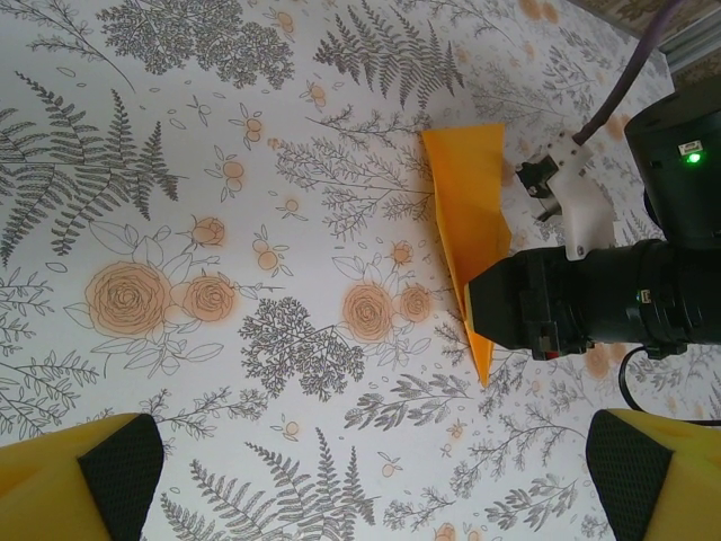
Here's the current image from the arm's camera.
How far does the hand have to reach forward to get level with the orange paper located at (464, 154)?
11.9 in
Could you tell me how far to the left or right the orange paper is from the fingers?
right by 3.2 in
